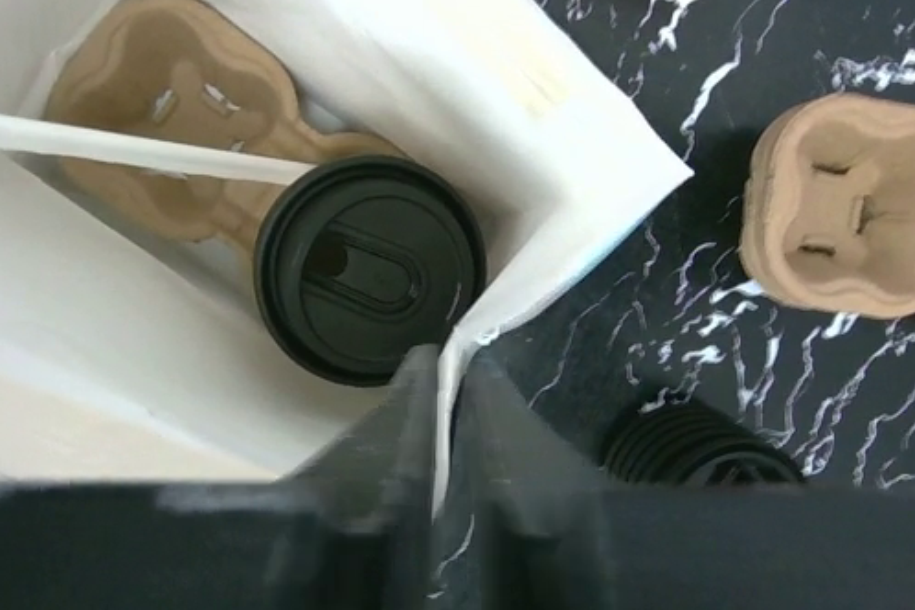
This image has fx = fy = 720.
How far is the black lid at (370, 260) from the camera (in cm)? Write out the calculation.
Physical span: about 8.4 cm
Endpoints: (270, 332), (457, 199)
Span in the image = sqrt((457 - 270)^2 + (332 - 199)^2) = 229 px
Depth = focal length * physical span / span in the image = 720 * 8.4 / 229 = 26.4 cm
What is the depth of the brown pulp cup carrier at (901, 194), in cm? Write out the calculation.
Physical span: about 10.5 cm
Endpoints: (885, 317), (914, 105)
Span in the image = sqrt((914 - 885)^2 + (317 - 105)^2) = 214 px
Depth = focal length * physical span / span in the image = 720 * 10.5 / 214 = 35.3 cm
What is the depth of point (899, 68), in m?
0.422
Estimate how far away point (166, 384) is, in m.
0.242
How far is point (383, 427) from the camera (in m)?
0.101
